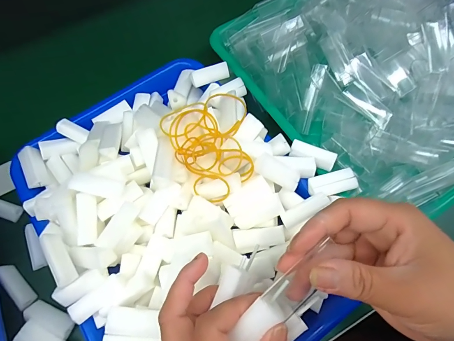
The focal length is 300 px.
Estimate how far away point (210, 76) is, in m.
0.341
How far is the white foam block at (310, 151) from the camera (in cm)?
30.1
